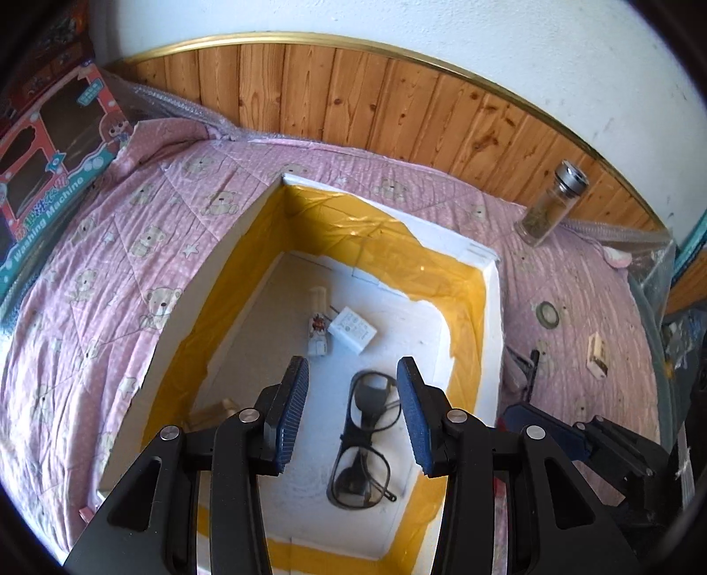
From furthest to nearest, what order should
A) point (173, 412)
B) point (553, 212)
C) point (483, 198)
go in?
point (483, 198) > point (553, 212) > point (173, 412)

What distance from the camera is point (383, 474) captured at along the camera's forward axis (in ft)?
0.72

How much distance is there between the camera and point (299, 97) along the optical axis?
41.2 cm

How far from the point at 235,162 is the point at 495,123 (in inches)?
19.54

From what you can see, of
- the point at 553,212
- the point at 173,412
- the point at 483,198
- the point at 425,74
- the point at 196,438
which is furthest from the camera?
the point at 483,198

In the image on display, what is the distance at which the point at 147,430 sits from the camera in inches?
5.45

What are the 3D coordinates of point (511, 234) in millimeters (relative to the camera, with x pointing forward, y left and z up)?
(458, -314, 114)

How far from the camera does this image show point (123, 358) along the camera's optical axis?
0.22 m

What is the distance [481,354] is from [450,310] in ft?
0.35

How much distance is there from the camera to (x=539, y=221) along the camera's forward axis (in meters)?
0.42

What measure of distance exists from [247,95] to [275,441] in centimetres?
57.6

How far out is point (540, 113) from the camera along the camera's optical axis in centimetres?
34.5

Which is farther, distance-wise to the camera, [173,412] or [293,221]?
[293,221]

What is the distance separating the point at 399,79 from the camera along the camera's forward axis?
1.197ft

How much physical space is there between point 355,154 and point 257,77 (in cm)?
25.6

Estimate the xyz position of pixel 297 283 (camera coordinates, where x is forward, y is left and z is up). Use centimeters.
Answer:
(31.5, 6.1, 1.2)

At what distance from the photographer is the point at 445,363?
0.28 metres

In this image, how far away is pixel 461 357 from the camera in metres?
0.24

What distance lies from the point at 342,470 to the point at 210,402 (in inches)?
5.67

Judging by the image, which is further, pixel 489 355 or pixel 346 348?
pixel 346 348

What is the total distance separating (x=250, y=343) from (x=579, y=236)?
815 millimetres

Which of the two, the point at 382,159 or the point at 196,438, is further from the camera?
the point at 382,159

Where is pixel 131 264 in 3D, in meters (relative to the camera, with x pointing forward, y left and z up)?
(0.286, 0.302, 0.040)
